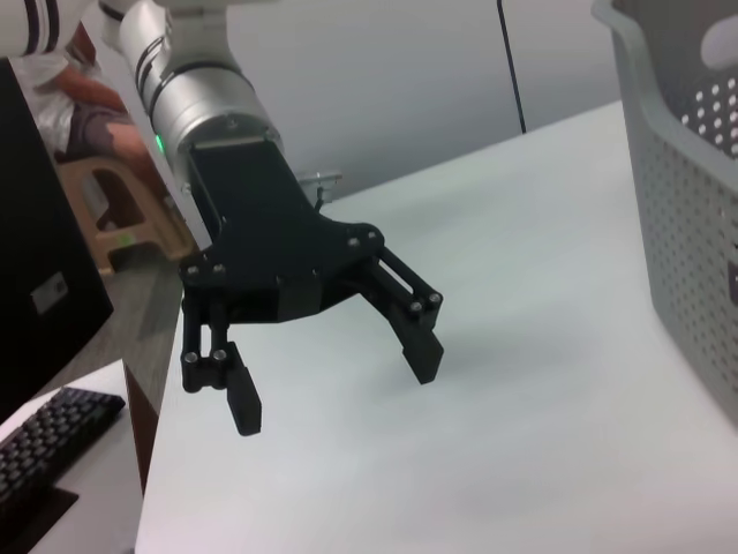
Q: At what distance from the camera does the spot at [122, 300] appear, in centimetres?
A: About 225.2 centimetres from the camera.
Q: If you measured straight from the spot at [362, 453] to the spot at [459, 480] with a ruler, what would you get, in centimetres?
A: That's roughly 6.5 centimetres.
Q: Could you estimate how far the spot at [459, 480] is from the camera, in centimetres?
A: It's roughly 37.3 centimetres from the lens.
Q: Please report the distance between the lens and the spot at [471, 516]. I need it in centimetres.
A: That's 35.2 centimetres.
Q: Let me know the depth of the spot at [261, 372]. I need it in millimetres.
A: Maybe 508 millimetres.
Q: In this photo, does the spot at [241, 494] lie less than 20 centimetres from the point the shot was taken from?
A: no
